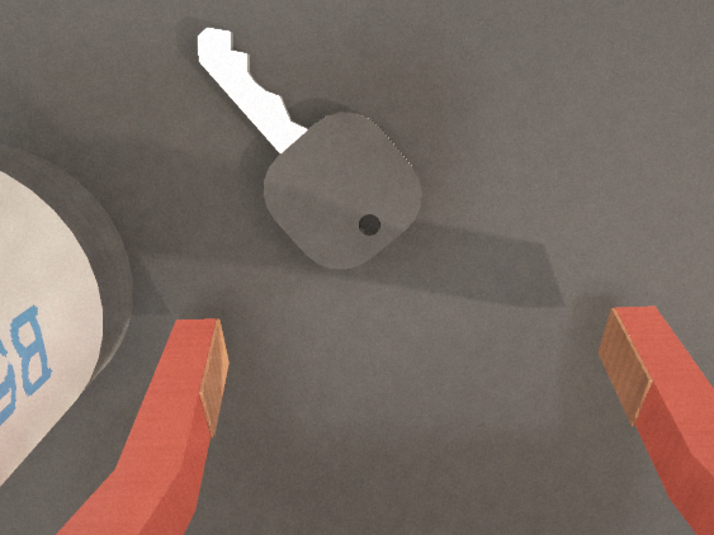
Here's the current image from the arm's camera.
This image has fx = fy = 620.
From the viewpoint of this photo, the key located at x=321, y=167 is 0.109 m away.
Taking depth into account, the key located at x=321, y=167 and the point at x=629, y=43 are 0.057 m apart.
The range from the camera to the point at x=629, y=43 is 0.106 m.
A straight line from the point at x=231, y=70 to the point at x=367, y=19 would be 0.025 m long.
